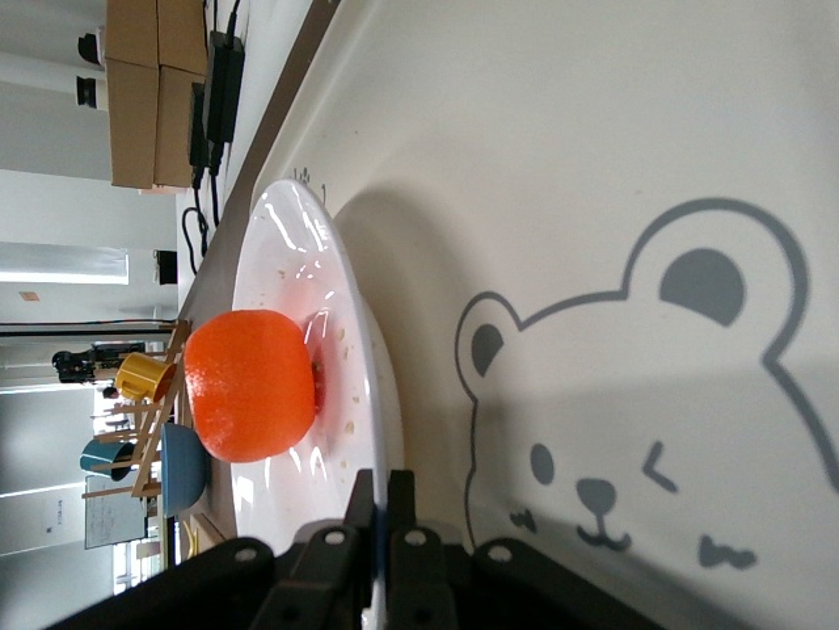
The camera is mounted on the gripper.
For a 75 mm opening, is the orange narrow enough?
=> Yes.
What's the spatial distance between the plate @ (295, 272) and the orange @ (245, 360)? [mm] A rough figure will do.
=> The distance separating the plate @ (295, 272) and the orange @ (245, 360) is roughly 54 mm.
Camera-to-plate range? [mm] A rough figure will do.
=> The range from the camera to the plate is 263 mm.
